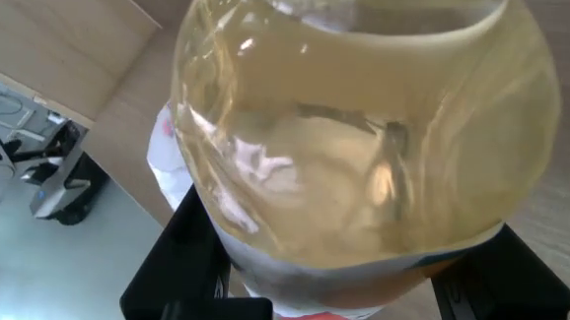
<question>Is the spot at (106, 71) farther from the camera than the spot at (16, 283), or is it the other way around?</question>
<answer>The spot at (16, 283)</answer>
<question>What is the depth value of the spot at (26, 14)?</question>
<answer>Roughly 60 centimeters</answer>
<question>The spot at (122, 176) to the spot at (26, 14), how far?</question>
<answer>Roughly 35 centimeters</answer>
